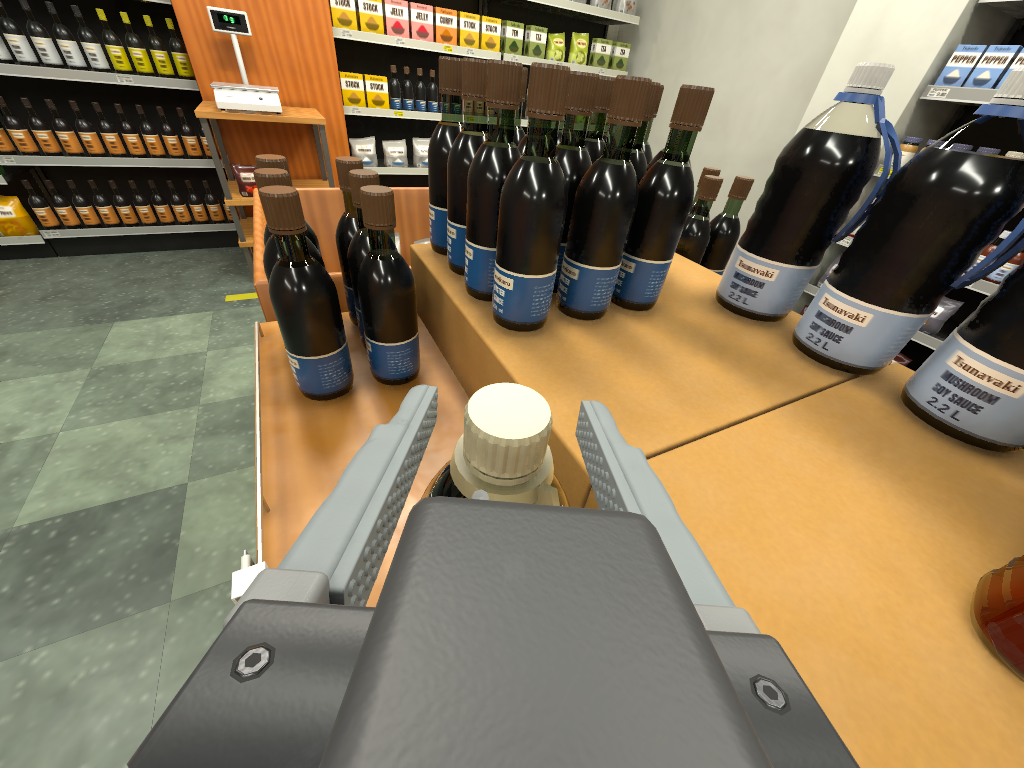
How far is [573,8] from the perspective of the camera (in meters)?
2.99

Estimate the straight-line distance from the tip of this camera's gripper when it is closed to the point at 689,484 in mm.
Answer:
237

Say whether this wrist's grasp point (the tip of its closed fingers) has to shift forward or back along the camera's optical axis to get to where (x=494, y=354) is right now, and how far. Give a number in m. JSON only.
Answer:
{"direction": "forward", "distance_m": 0.293}

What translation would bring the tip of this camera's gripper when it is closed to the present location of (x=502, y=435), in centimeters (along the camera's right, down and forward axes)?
(-0.2, 0.9, -1.7)

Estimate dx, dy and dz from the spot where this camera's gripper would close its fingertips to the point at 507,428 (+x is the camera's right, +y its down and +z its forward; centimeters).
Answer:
(0.0, 0.6, -1.4)

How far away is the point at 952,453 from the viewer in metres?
0.40

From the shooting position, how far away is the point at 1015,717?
222mm

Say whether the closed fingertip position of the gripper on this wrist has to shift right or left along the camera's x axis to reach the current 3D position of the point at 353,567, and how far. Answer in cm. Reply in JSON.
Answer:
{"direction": "left", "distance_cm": 2.9}

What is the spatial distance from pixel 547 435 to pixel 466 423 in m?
0.03

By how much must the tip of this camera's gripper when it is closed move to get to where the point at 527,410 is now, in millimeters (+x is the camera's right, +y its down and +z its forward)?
(8, 0, -4)

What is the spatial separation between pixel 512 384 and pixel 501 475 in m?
0.04

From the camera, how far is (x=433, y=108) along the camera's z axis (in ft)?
9.78

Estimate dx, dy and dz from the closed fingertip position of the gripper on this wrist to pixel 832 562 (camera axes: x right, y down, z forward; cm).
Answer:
(24.0, 12.1, 12.0)

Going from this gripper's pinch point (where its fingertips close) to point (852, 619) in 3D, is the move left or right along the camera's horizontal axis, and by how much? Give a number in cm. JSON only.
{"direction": "right", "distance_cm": 22.7}

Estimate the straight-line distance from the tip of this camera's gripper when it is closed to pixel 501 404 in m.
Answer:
0.005

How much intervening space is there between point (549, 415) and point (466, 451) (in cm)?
3.9

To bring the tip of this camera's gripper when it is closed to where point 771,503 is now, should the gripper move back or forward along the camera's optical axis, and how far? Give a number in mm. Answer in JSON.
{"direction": "forward", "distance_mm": 157}

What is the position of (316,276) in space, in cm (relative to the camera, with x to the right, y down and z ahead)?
(-23.1, -12.7, 45.8)

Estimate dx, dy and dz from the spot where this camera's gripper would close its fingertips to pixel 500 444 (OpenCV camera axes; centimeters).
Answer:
(-0.3, 1.2, -1.7)

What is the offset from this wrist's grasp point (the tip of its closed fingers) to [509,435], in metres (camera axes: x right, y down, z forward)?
(0.001, 0.009, -0.017)
